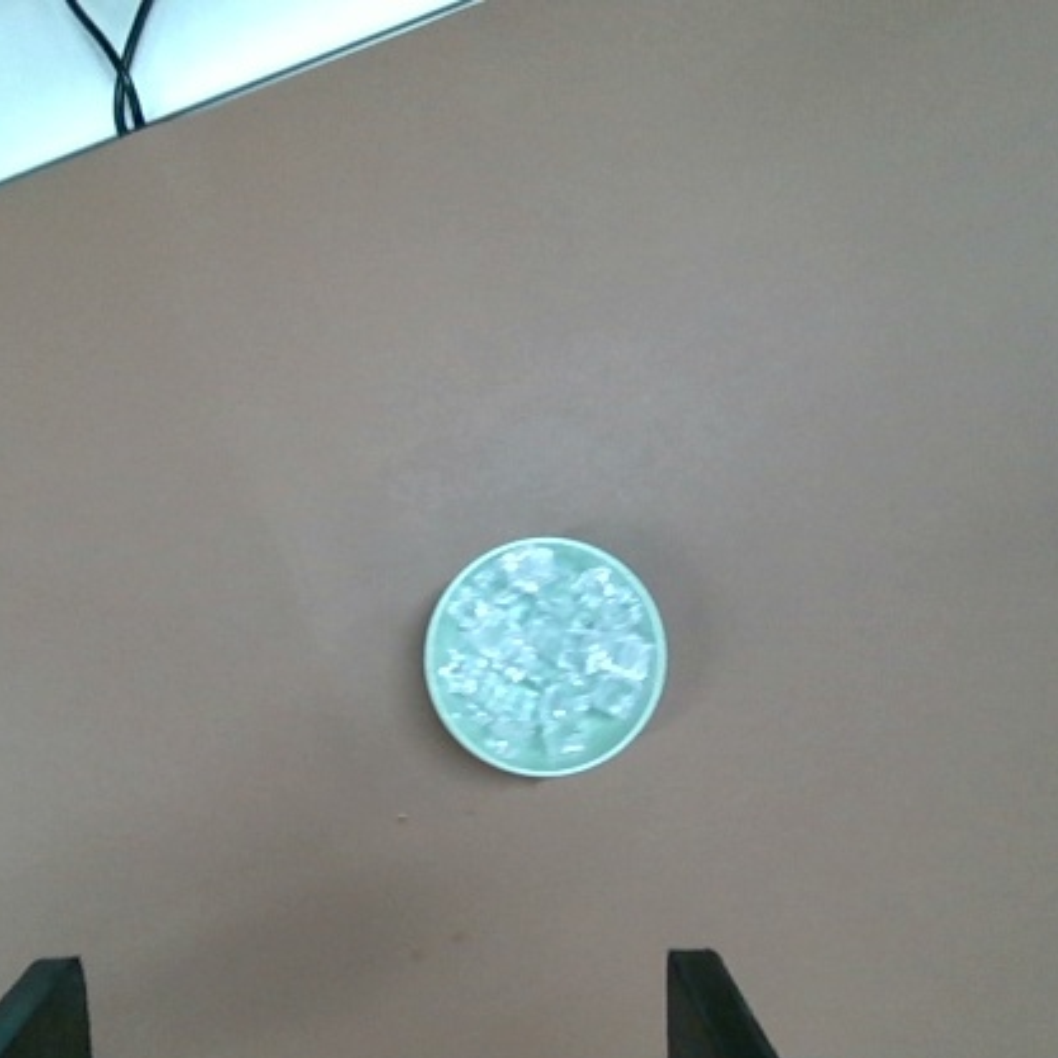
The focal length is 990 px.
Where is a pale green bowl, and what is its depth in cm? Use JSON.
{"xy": [610, 734], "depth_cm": 56.0}
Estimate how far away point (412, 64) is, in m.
0.598
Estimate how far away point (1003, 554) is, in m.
0.608
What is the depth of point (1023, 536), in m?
0.608
